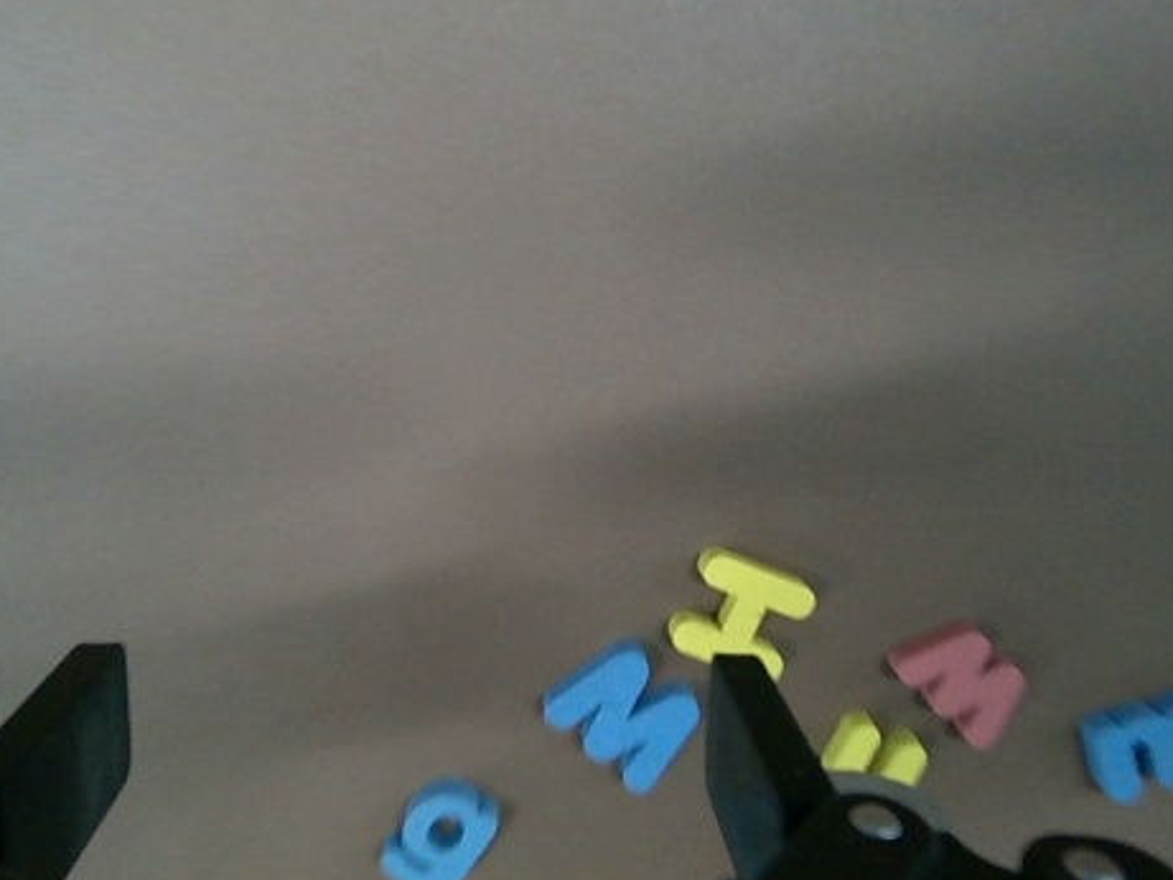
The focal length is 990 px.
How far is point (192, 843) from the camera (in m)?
0.288
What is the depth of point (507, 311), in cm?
26.1
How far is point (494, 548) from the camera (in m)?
0.272
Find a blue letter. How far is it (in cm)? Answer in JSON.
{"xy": [634, 726], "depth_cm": 27.5}
